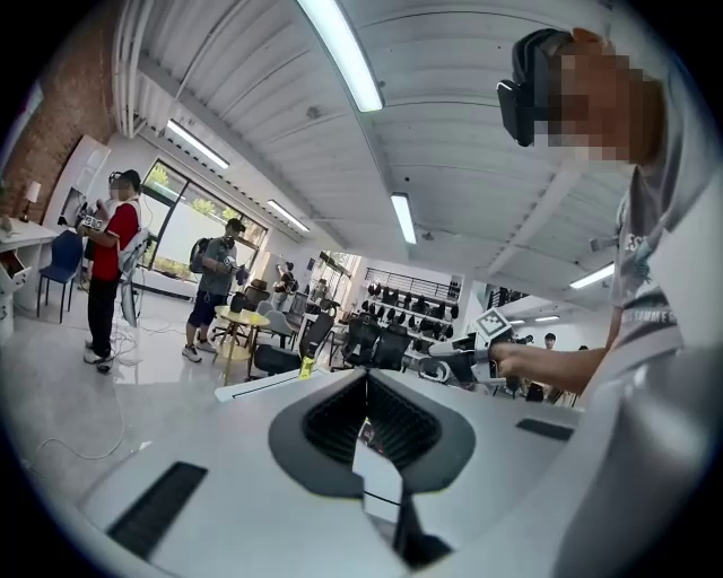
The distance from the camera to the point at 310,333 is 182 centimeters.
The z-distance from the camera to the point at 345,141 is 162 centimeters.
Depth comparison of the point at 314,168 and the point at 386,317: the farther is the point at 386,317.
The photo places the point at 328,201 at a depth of 301 centimeters.
